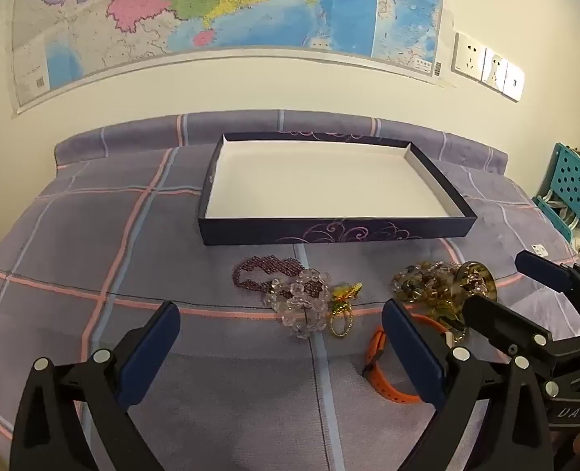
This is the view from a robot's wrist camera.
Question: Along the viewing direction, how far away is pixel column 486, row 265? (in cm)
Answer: Roughly 21.8 cm.

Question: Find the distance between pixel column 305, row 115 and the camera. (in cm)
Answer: I'd estimate 38.7 cm.

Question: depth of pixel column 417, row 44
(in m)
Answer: Maybe 0.308 m.

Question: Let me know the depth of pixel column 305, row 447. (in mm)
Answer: The camera is 107 mm from pixel column 305, row 447.

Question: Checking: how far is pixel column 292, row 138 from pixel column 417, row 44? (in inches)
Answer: approx 11.9 in

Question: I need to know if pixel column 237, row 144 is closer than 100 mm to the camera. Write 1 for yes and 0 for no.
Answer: 0

